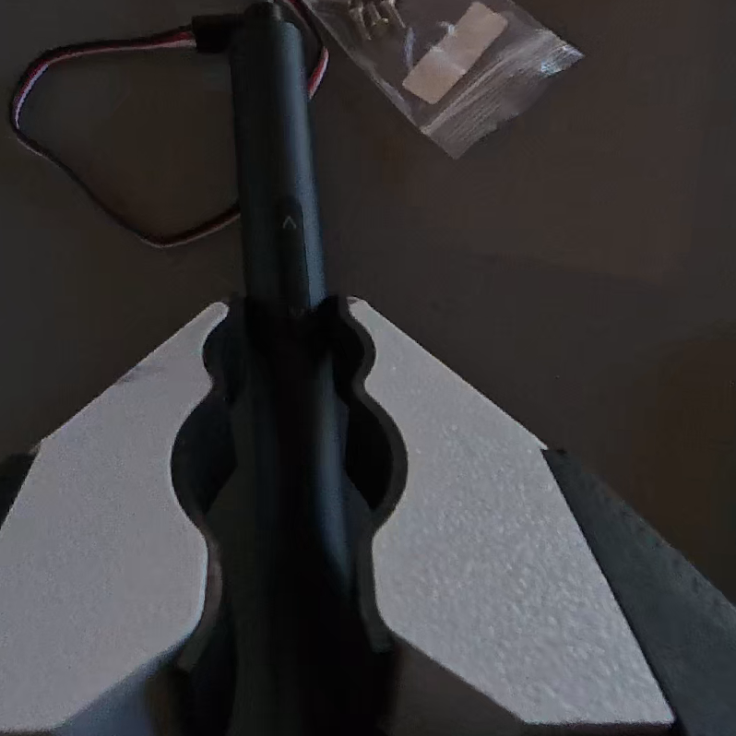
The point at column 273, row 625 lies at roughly fourteen centimetres from the camera.
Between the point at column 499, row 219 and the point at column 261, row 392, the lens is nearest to the point at column 261, row 392.
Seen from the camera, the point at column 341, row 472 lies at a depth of fourteen centimetres.
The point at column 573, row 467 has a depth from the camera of ten centimetres.
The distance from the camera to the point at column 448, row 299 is sixteen centimetres.
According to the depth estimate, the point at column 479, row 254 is seventeen centimetres from the camera.
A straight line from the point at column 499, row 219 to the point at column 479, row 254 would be one centimetre long.
